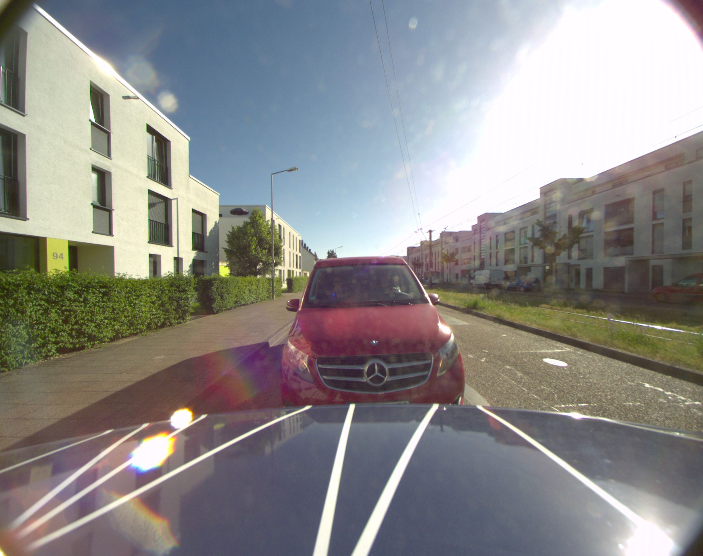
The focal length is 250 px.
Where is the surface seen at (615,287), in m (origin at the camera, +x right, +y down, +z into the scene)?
(25.07, 0.65, 23.56)

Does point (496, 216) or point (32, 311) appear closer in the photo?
point (32, 311)

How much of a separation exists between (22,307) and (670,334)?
14.2 m

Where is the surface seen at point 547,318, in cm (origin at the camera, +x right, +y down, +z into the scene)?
(695, 133, 881)

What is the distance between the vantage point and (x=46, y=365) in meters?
4.51

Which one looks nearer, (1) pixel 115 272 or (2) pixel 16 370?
(2) pixel 16 370

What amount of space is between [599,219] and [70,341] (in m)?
37.3

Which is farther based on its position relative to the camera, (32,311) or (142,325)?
(142,325)

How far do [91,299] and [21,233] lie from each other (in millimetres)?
4427

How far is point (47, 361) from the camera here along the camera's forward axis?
4.35 metres

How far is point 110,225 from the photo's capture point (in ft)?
29.9

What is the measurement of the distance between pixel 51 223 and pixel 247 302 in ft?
23.1

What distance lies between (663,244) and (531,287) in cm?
937

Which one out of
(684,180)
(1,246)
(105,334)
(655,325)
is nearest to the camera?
(105,334)

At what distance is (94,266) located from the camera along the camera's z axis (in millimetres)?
9186

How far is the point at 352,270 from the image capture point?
12.3ft

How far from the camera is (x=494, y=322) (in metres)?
7.85

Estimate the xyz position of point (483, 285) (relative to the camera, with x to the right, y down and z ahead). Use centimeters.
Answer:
(1701, 57, 3216)

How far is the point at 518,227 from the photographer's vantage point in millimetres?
36883

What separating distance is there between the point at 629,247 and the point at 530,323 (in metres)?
25.8

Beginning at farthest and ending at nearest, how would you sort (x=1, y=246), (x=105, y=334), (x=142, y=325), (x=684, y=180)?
(x=684, y=180) > (x=1, y=246) > (x=142, y=325) > (x=105, y=334)

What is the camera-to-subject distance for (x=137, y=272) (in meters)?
10.3

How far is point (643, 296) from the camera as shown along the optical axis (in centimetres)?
1818
